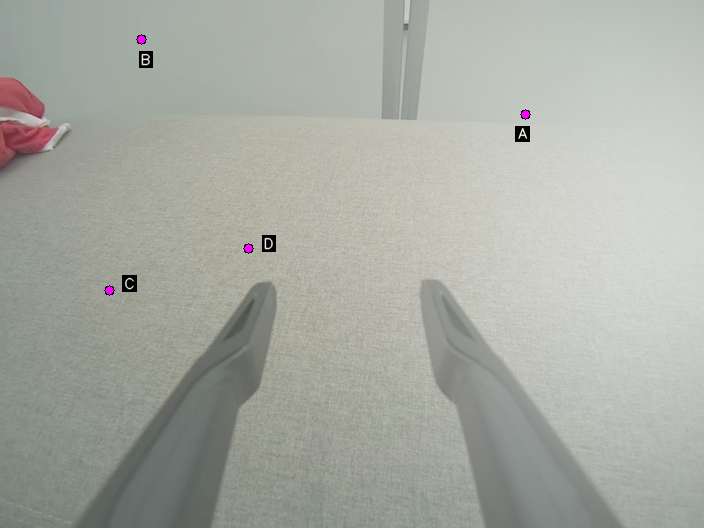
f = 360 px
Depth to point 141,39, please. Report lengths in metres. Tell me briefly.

Roughly 0.720 m from the viewpoint.

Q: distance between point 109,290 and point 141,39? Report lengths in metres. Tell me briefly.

Just about 0.730 m.

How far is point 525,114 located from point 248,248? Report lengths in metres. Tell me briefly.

About 0.685 m.

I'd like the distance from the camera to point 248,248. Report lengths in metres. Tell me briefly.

It's about 0.278 m away.

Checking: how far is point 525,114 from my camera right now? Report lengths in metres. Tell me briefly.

Point 525,114 sits about 0.730 m away.

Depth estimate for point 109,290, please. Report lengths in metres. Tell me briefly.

About 0.254 m.

